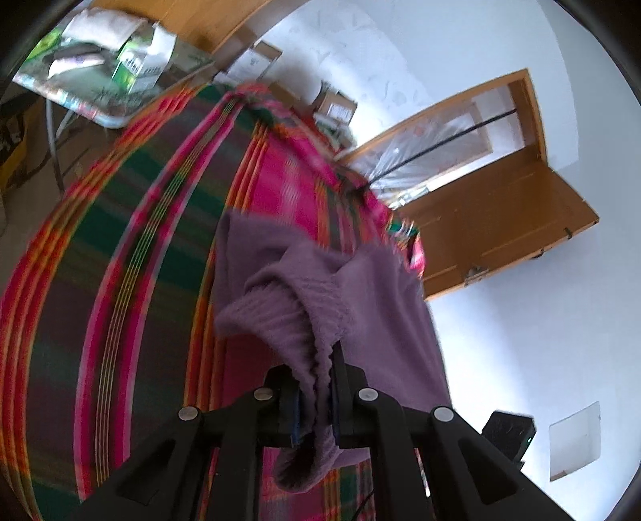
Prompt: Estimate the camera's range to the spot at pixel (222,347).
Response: 181 millimeters

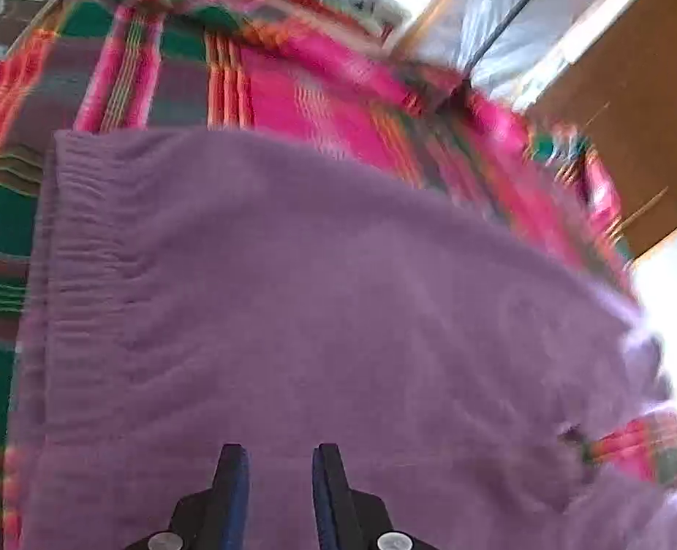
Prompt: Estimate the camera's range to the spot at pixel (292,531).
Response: 132 millimeters

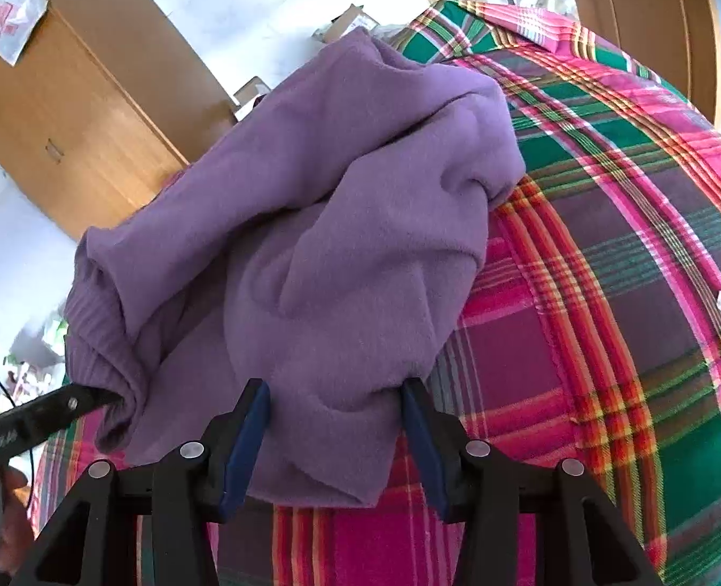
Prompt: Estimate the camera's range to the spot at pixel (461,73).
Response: 146 millimeters

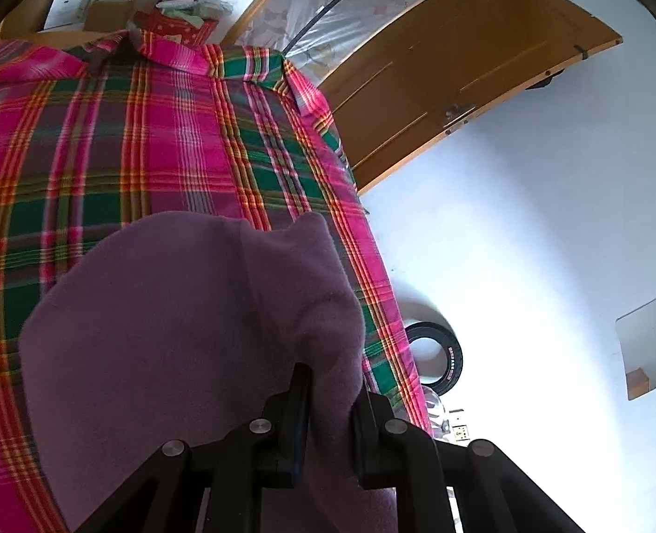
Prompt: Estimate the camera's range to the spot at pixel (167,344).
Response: 127 millimeters

